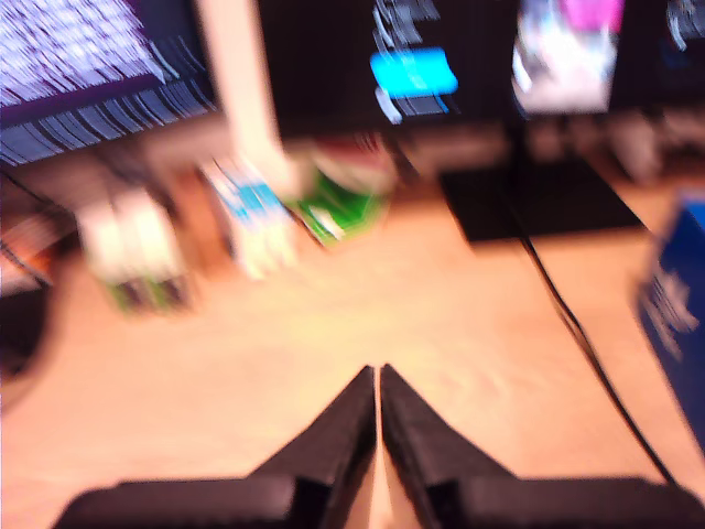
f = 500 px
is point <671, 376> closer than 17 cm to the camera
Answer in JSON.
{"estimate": false}
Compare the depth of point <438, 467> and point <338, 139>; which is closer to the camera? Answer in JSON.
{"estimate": "point <438, 467>"}
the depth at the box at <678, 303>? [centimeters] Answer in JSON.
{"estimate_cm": 36.0}
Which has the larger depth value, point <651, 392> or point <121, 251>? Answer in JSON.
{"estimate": "point <121, 251>"}
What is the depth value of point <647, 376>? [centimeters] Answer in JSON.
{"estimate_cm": 37.9}
